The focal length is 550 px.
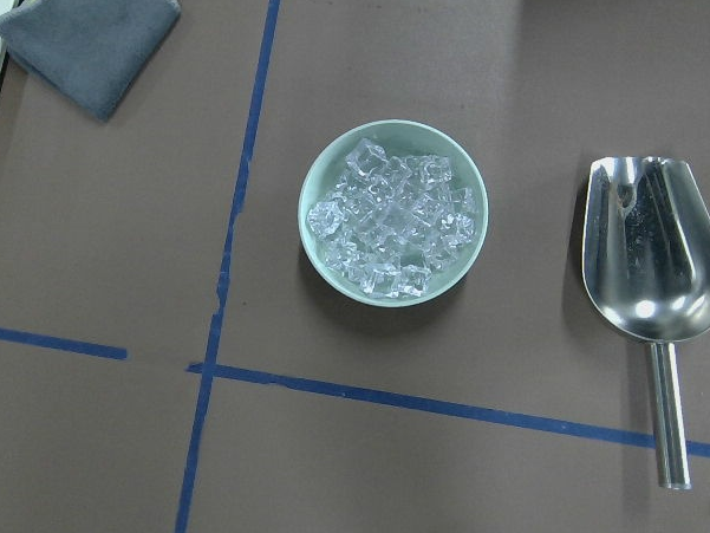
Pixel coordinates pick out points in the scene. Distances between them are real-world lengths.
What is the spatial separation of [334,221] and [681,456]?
0.282m

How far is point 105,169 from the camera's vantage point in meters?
0.476

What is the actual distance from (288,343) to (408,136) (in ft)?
0.620

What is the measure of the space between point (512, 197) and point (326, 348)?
192mm

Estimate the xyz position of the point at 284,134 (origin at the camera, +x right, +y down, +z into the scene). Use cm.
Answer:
(-6.0, -11.2, 46.2)

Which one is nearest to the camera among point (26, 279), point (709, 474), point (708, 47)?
point (709, 474)

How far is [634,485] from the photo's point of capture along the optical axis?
1.339ft

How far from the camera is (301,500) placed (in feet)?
1.419

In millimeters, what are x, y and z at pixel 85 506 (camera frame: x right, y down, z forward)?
(-221, 197, 450)

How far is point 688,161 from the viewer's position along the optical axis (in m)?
0.425

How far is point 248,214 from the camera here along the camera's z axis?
1.506ft

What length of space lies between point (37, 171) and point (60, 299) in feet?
0.384

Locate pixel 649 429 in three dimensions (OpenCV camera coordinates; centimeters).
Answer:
(22.0, 12.2, 41.0)

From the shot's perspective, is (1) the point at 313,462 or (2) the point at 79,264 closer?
(1) the point at 313,462

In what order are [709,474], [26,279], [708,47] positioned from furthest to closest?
[26,279] > [708,47] > [709,474]

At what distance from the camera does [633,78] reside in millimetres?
436

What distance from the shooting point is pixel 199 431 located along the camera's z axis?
446mm

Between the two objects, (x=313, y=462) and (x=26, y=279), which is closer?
(x=313, y=462)

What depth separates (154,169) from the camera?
1.547 ft

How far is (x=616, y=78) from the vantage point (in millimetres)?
437

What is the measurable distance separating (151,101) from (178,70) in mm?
36

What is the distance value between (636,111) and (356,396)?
31.8cm

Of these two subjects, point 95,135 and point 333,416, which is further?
point 95,135
